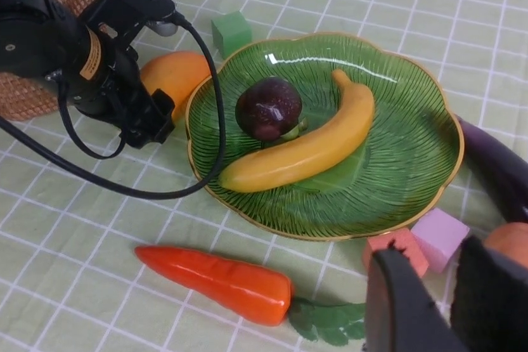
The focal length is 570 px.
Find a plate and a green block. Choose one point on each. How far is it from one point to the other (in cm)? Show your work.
Plate: pixel (373, 194), depth ≈ 52.9 cm
Green block: pixel (232, 31), depth ≈ 63.7 cm
Offset across the image ≈ 21.3 cm
Depth offset = 63.7 - 52.9 = 10.8 cm
Total distance = sqrt(offset across the image^2 + depth offset^2) = sqrt(21.3^2 + 10.8^2) = 23.9 cm
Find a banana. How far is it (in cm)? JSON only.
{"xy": [283, 164], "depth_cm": 49.9}
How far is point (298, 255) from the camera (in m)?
0.497
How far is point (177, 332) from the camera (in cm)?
46.1
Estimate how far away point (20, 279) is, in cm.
50.1
